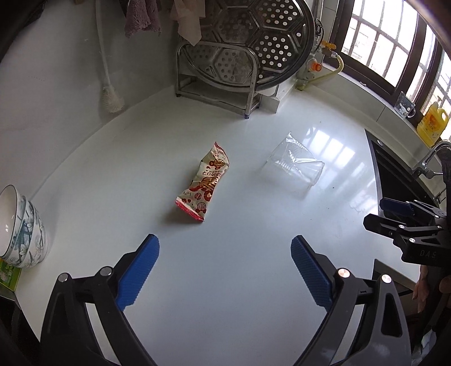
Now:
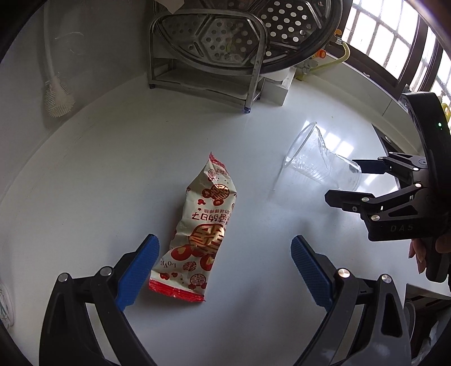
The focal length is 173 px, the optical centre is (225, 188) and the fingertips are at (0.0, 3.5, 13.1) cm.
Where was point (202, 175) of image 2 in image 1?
[209, 153]
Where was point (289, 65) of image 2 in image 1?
[276, 84]
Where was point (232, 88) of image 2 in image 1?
[236, 100]
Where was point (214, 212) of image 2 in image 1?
[214, 172]
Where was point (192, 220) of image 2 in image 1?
[202, 175]
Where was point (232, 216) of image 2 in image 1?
[224, 176]
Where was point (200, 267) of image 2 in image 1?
[203, 198]
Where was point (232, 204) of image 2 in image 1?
[225, 169]
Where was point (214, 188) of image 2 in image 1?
[216, 161]
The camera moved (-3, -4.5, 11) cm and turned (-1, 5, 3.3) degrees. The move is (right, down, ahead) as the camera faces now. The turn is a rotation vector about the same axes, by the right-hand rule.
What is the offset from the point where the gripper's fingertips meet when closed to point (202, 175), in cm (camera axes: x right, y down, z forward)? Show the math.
Same point in image 1: (209, 153)
Lens distortion: small
Without the rotation = (209, 153) rotated by (1, -5, -3.3) degrees = (191, 151)
Disparity in y = 151 - 175 = -24 px
Pixels from centre = 151 - 188 = -37 px
Depth = (focal length * move down - pixels from centre * move ahead) / disparity = (173 * (-4.5) - (-37) * 11) / (-24) = (-778.5 - (-407)) / (-24) = -371.5 / (-24) = 15.5 cm
Right of the camera = (x - centre x) * depth / focal length = (202 - 225) * 15.5 / 173 = -2.1 cm
Down from the camera = (y - centre y) * depth / focal length = (175 - 188) * 15.5 / 173 = -1.2 cm
From the fingertips = (right, down, depth) - fingertips = (-2.1, -1.2, 15.5) - (0.0, 3.5, 13.1) = (-2.1, -4.7, 2.4) cm
If I closed now, would that point be between the fingertips? no
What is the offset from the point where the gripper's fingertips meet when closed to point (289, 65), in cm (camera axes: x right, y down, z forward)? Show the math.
Same point in image 1: (276, 84)
Lens distortion: too large to triangulate
Depth by eye: about 19.2 cm
Right of the camera: about 9.4 cm
Down from the camera: about -18.0 cm
From the fingertips = (right, down, depth) - fingertips = (9.4, -18.0, 19.2) - (0.0, 3.5, 13.1) = (9.4, -21.5, 6.1) cm
If I closed now, would that point be between the fingertips? no
